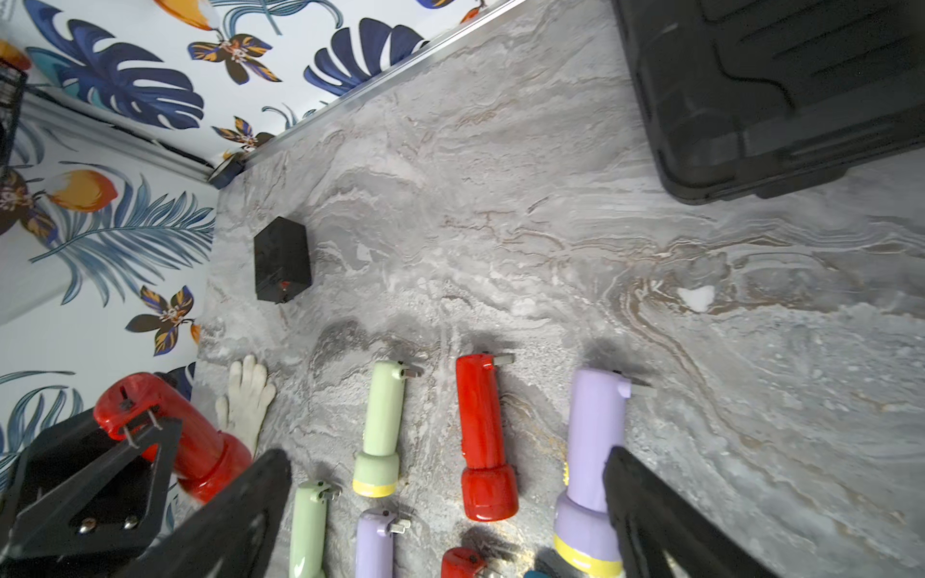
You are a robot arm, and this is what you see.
fingertips to the plug near [130, 424] (inches) ... 9.0
